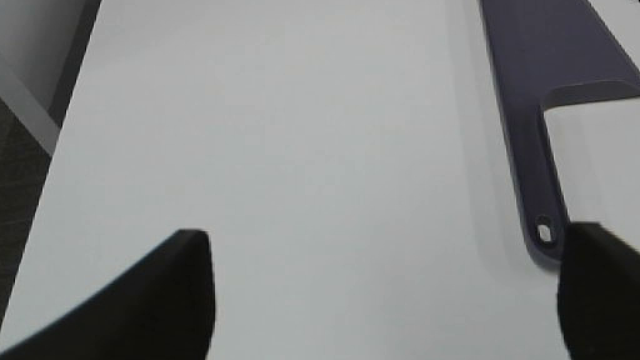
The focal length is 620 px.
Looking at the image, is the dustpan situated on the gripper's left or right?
Right

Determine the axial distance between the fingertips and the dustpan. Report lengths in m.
0.370 metres

